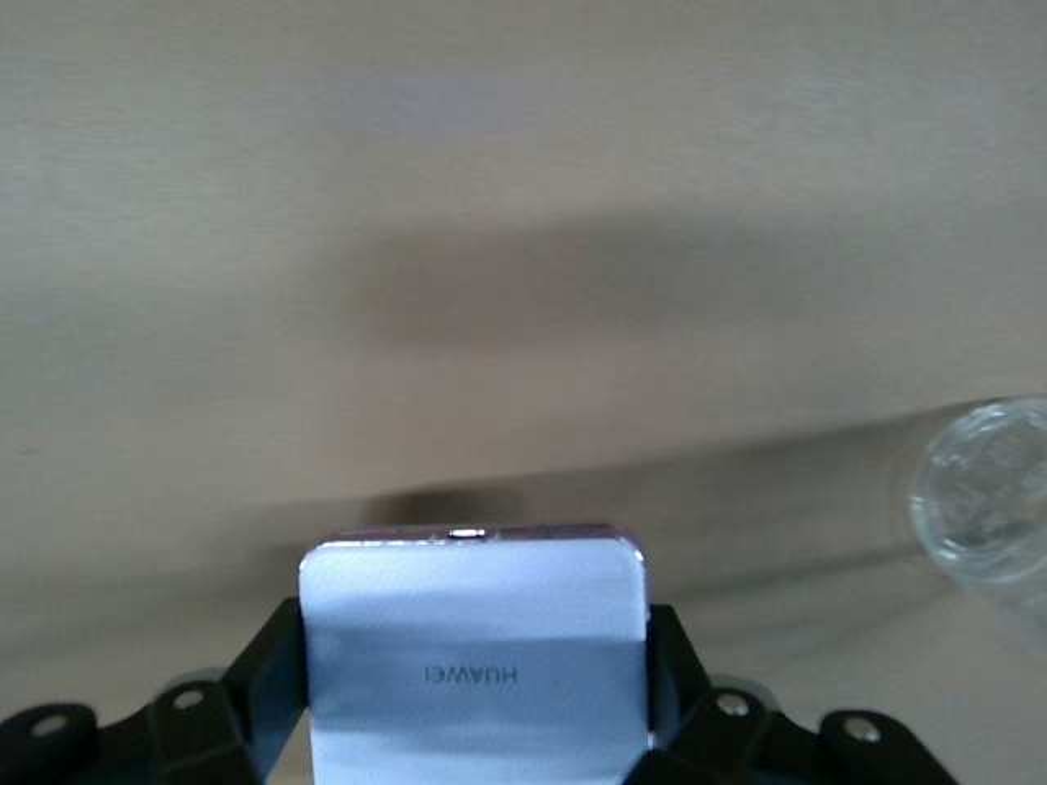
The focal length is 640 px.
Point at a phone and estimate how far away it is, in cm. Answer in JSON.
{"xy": [478, 653], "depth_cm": 14.0}
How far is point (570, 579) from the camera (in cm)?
13.8
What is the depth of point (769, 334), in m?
0.177
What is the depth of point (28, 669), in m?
0.174
